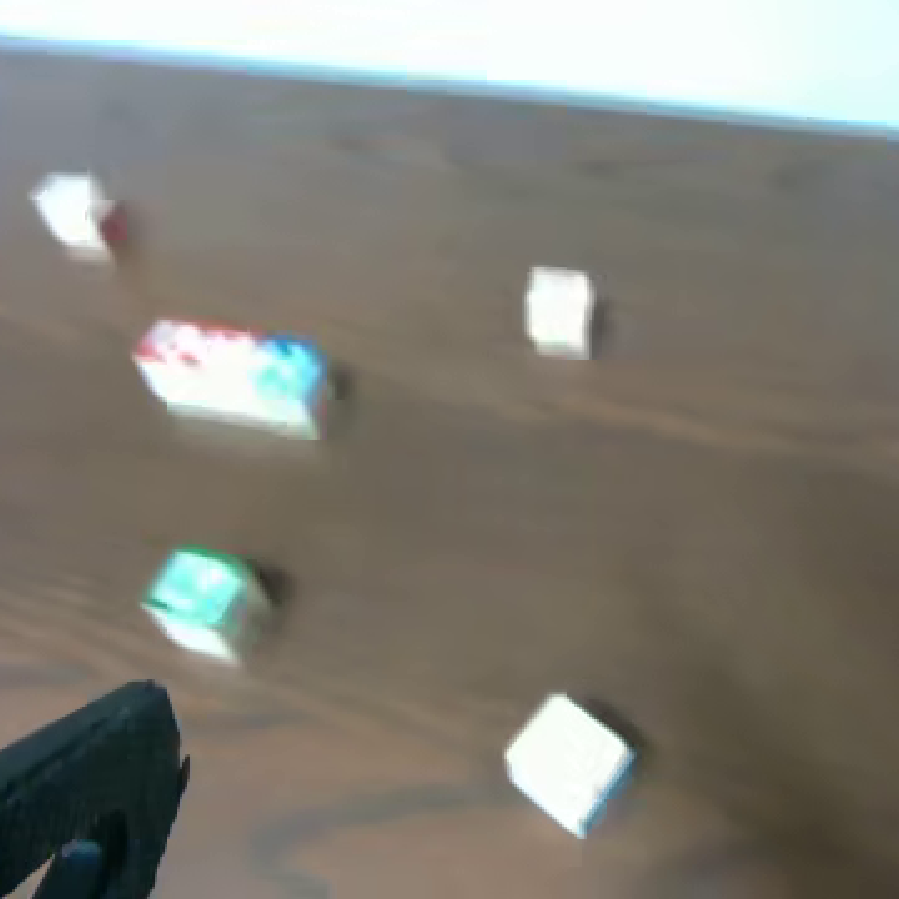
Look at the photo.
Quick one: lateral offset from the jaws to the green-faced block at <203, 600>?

0.142 meters to the left

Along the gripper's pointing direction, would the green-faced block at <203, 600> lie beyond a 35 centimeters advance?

Nope

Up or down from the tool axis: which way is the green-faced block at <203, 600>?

Down

